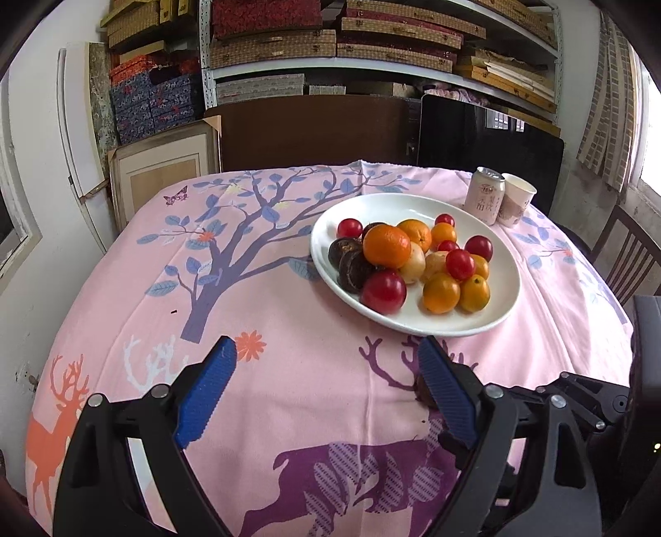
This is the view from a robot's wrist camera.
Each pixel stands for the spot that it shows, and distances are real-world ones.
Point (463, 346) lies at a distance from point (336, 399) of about 13.0 centimetres.
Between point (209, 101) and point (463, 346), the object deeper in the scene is point (209, 101).
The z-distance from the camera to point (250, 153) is 98.0 centimetres.
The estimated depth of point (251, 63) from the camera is 75.1 centimetres.
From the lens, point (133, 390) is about 16.1 centimetres away.
